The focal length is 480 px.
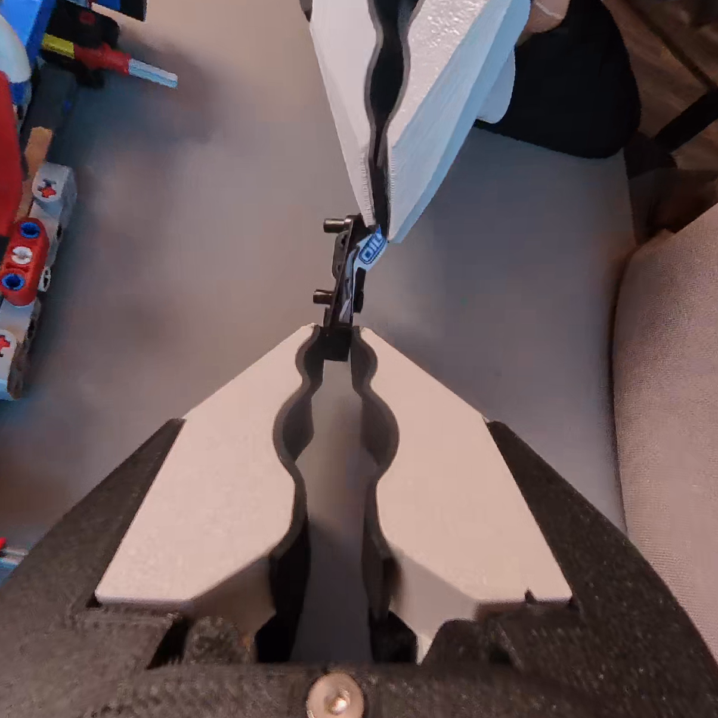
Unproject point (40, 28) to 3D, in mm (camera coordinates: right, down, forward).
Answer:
(-82, -84, 124)

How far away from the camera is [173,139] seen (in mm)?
179

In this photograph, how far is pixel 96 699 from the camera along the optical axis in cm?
4.9

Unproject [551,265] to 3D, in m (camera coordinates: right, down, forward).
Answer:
(0.094, -0.045, 0.242)

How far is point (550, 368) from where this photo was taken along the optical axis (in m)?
0.22

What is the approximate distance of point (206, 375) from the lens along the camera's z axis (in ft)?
0.51

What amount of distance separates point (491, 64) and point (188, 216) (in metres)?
0.11

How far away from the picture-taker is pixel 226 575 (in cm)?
6.5

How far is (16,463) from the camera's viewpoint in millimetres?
126

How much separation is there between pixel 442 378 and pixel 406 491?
0.384 ft

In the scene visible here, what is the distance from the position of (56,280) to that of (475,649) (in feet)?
0.50

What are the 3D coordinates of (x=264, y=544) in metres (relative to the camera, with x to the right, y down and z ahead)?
(-0.014, 0.028, 0.069)

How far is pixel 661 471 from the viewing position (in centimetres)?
20.2

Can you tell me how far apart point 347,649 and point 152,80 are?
7.79 inches

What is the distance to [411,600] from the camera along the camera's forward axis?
0.227 feet

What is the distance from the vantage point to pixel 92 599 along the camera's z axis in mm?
61
